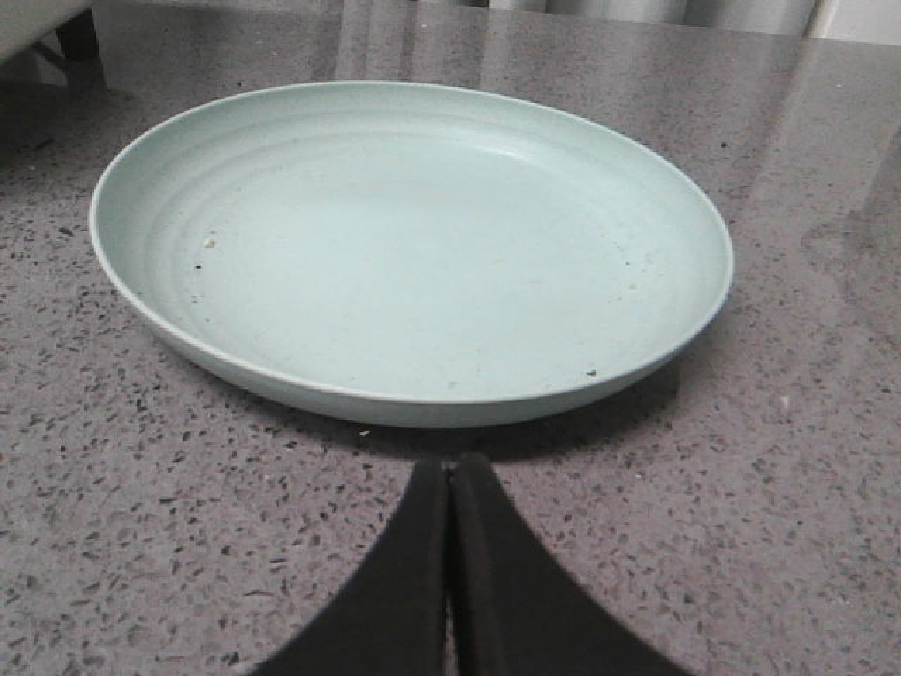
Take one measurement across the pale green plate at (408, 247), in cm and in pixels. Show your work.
Real span ≈ 18.1 cm
Opposite edges: (90, 235), (732, 275)
Span in the image = √((732 − 90)² + (275 − 235)²) = 643 px
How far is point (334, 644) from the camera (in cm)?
6.6
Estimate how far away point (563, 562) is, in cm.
15.6
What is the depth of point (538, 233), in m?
0.265
